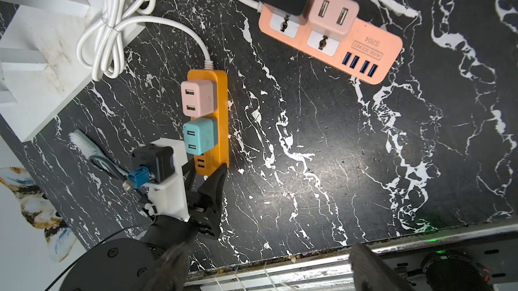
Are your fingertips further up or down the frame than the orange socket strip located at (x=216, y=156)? In the frame, the fingertips appear further down.
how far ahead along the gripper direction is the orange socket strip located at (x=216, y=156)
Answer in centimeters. 20.3 cm ahead.
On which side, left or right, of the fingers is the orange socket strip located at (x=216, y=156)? The orange socket strip located at (x=216, y=156)? left.
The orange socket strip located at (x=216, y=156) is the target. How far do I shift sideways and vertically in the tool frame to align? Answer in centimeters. The gripper should go 8.5 cm to the left and 6.6 cm down.
